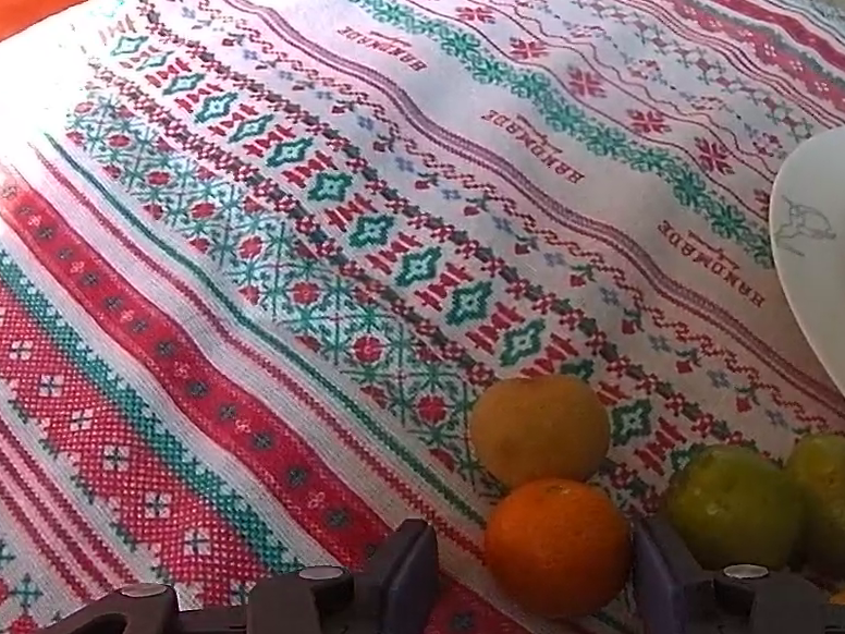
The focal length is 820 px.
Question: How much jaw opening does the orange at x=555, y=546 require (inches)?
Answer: I'd put it at 1.1 in.

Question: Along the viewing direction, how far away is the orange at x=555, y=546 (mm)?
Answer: The camera is 151 mm from the orange at x=555, y=546.

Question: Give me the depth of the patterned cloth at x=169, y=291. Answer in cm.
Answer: Roughly 18.8 cm from the viewpoint.

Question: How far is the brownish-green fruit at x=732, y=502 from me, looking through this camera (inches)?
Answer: Estimated at 6.5 in.

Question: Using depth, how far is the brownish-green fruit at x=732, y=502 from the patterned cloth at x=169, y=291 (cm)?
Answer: 14.2 cm

